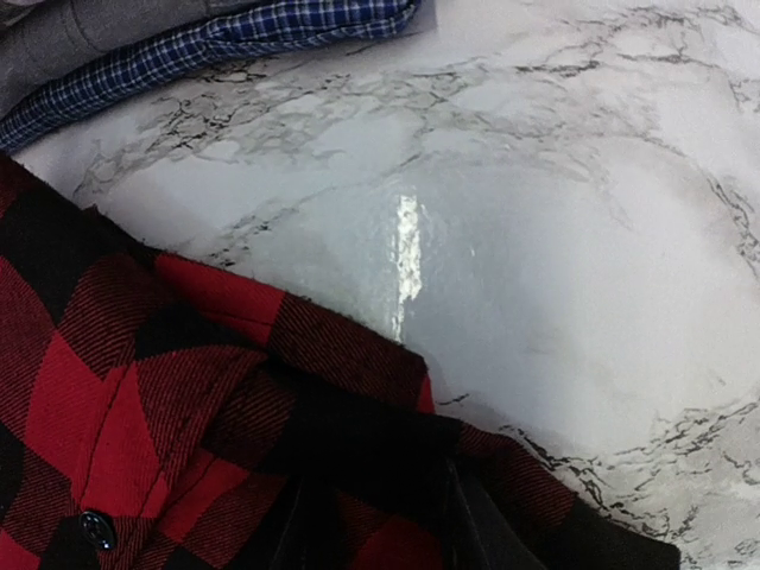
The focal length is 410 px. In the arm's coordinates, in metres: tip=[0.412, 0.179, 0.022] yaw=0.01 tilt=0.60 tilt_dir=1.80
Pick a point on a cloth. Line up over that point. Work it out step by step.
Cloth: pixel (196, 415)
Going straight down, the gripper lands at: (376, 485)
Error right in the image ≈ -0.035 m
Error up in the image ≈ 0.022 m
Image right, in the arm's axes = (cos(yaw), sin(yaw)) = (cos(0.01), sin(0.01)) = (1.000, 0.010)
Image up, in the arm's axes = (-sin(yaw), cos(yaw)) = (-0.010, 1.000)
Move = error right · image right + error up · image up = -0.035 · (1.000, 0.010) + 0.022 · (-0.010, 1.000) = (-0.035, 0.022) m
Goal = tip + move = (0.412, 0.179) + (-0.035, 0.022) = (0.377, 0.201) m
Distance to move = √((-0.035)² + 0.022²) = 0.041 m
Already lined up (within 0.02 m)? 0.041 ≥ 0.02, so no
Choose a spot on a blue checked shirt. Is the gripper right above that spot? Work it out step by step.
Blue checked shirt: pixel (280, 26)
Going straight down, the gripper lands at: (376, 485)
Error right in the image ≈ -0.025 m
Error up in the image ≈ 0.130 m
Image right, in the arm's axes = (cos(yaw), sin(yaw)) = (cos(0.01), sin(0.01)) = (1.000, 0.010)
Image up, in the arm's axes = (-sin(yaw), cos(yaw)) = (-0.010, 1.000)
Move = error right · image right + error up · image up = -0.025 · (1.000, 0.010) + 0.130 · (-0.010, 1.000) = (-0.026, 0.130) m
Goal = tip + move = (0.412, 0.179) + (-0.026, 0.130) = (0.386, 0.309) m
Distance to move = √((-0.026)² + 0.130²) = 0.133 m
Lined up (within 0.02 m)? 0.133 ≥ 0.02, so no
